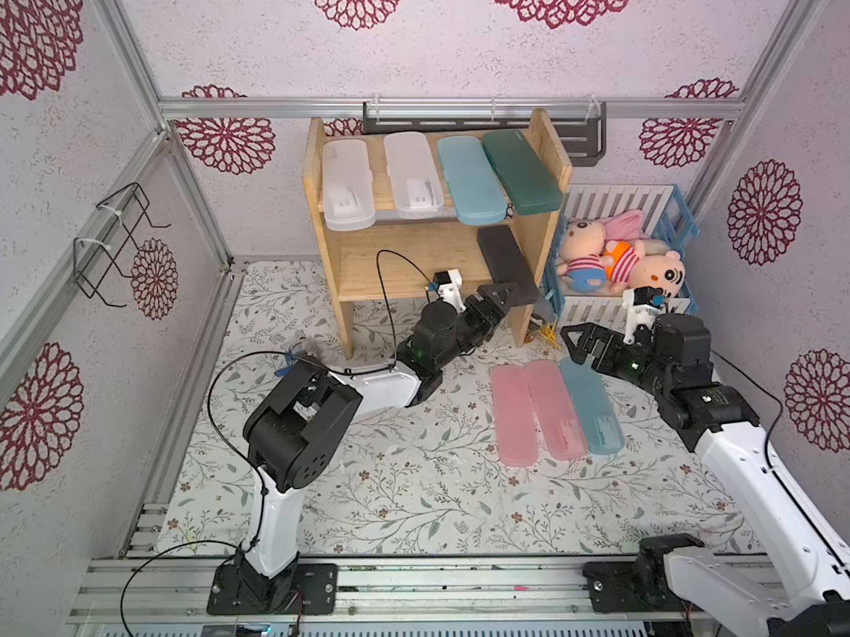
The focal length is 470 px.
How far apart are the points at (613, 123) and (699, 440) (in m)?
0.728
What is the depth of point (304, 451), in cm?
51.1
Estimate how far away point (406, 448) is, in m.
0.913
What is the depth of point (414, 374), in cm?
70.6
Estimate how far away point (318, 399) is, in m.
0.572
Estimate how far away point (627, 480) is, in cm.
87.3
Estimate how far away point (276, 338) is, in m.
1.082
